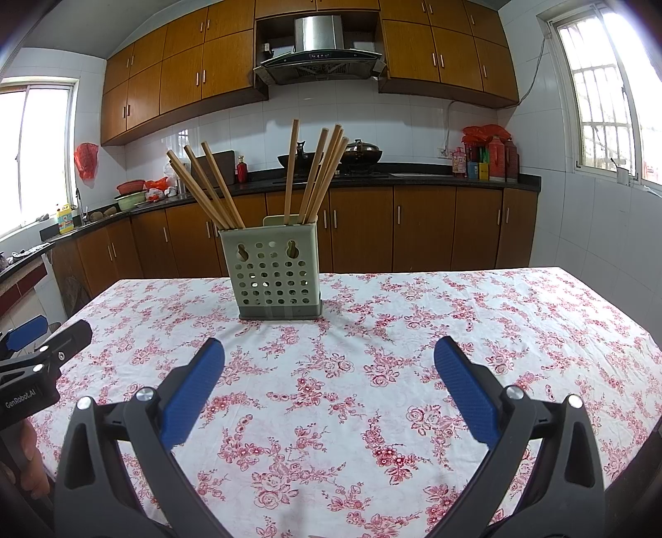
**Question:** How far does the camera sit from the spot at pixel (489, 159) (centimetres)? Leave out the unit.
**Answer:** 152.2

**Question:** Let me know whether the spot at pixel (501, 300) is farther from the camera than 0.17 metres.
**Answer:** yes

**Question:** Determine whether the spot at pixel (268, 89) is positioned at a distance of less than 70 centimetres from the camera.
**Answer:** no

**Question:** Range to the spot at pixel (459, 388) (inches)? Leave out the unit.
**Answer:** 3.2

